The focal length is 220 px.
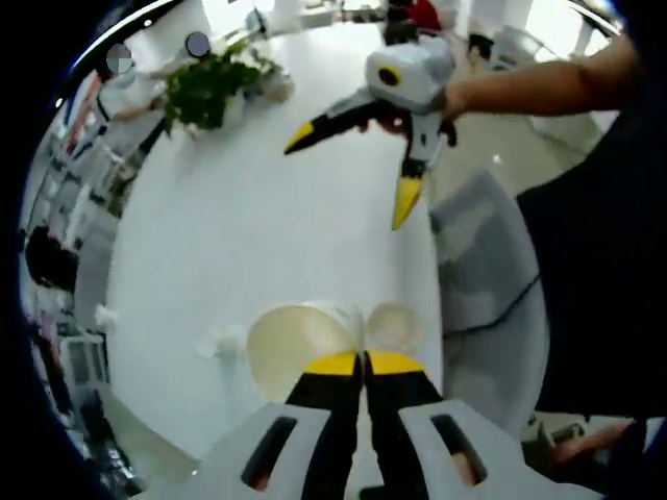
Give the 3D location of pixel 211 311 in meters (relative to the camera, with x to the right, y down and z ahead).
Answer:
(-0.319, 0.122, 0.399)

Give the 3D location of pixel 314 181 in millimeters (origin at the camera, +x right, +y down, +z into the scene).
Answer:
(-95, -166, 469)

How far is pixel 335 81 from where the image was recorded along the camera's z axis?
1.984 feet

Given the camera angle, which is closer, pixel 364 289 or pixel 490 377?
pixel 490 377

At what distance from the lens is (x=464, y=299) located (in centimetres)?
36.7

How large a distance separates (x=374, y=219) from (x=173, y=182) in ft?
2.253

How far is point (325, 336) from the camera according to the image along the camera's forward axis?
0.325ft

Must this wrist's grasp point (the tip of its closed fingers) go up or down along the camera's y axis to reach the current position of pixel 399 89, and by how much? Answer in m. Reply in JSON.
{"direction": "up", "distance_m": 0.211}

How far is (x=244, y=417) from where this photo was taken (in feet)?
1.087

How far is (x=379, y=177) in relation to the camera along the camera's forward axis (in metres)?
0.460

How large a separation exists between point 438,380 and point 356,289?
0.752 feet

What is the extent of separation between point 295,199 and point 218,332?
31.4 centimetres

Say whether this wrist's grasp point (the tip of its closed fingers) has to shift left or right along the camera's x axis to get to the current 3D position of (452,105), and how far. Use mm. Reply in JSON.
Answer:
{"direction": "right", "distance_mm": 117}

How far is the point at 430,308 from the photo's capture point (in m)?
0.376

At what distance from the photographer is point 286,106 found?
575 millimetres

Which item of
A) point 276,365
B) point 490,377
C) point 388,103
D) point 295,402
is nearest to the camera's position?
point 295,402

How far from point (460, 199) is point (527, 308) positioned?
229 millimetres

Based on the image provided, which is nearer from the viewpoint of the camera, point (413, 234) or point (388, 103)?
point (388, 103)

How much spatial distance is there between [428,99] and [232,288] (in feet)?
1.520

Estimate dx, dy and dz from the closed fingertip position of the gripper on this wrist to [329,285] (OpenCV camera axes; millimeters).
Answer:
(-47, 3, 276)

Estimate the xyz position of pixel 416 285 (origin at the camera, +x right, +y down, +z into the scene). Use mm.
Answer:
(107, 53, 389)

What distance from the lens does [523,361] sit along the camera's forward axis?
0.738 ft

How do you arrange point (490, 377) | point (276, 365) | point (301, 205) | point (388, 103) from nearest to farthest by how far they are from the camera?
point (276, 365)
point (388, 103)
point (490, 377)
point (301, 205)

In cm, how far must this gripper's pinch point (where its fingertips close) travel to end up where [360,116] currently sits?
23.6

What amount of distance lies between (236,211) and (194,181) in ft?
0.808

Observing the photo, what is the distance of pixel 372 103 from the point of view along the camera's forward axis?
0.693ft
